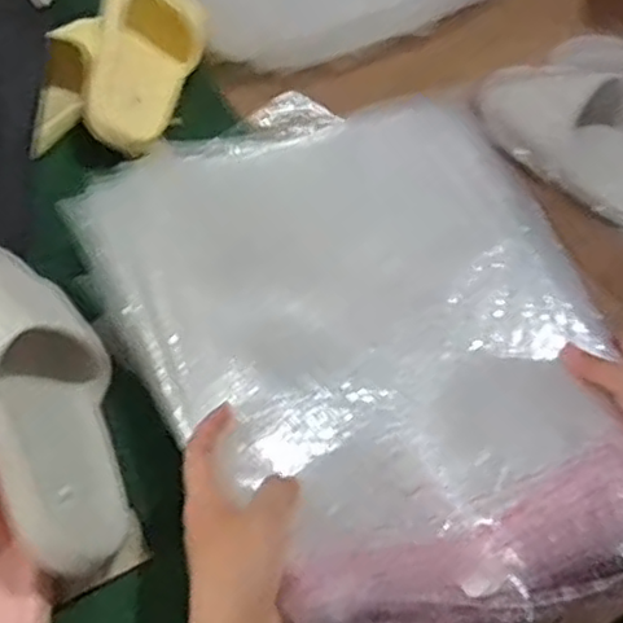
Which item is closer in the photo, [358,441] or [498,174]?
[358,441]

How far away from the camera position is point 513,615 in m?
0.484

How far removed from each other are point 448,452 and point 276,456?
11.5 centimetres

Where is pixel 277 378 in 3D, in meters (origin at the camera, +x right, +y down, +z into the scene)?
(-0.023, 0.045, 0.540)

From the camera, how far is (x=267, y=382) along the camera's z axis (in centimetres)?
53.5

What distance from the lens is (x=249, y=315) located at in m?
0.578

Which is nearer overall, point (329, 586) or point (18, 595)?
point (329, 586)

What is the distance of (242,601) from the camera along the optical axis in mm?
434

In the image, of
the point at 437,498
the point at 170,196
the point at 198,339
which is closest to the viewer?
the point at 437,498

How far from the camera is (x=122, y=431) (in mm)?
573

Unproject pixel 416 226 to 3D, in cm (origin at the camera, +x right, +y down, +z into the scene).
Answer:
(8.6, -7.0, 64.1)

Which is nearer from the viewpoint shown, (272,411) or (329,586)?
(329,586)

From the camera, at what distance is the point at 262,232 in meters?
0.634

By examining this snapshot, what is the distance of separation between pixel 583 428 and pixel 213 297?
274 millimetres

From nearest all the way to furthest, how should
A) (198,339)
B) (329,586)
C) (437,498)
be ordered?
(329,586) → (437,498) → (198,339)

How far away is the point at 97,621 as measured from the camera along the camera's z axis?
1.798 feet

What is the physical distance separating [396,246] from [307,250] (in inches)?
2.84

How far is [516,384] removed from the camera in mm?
561

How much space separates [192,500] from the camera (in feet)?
1.533

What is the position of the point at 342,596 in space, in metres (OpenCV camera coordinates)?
(0.017, 0.156, 0.446)

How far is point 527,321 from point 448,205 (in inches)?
4.89

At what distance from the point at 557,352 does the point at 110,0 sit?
1.774 ft

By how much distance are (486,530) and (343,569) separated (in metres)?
0.095
